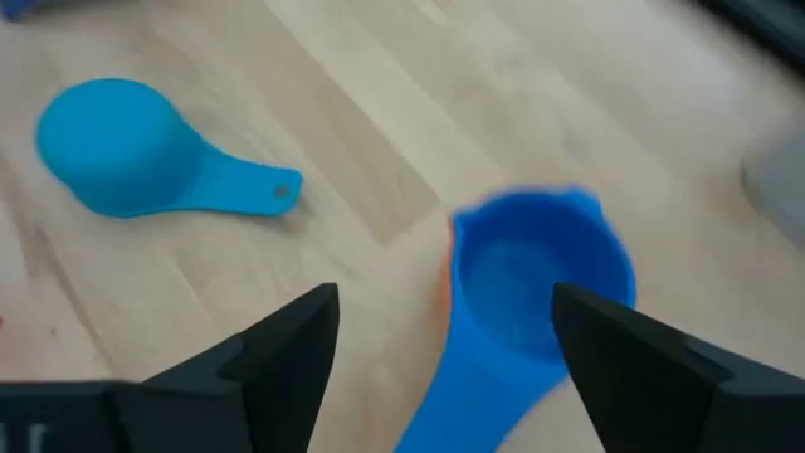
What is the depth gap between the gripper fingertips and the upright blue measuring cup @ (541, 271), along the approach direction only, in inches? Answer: 3.8
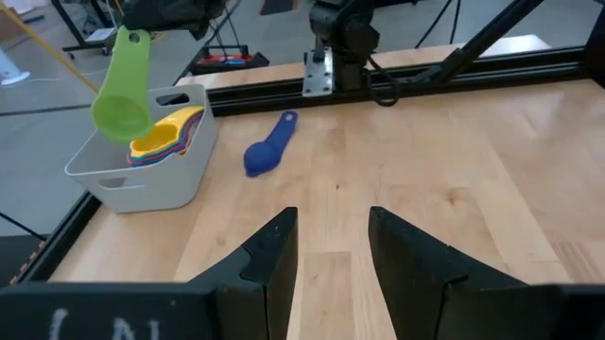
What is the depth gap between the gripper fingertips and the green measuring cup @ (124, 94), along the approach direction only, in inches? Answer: 9.3
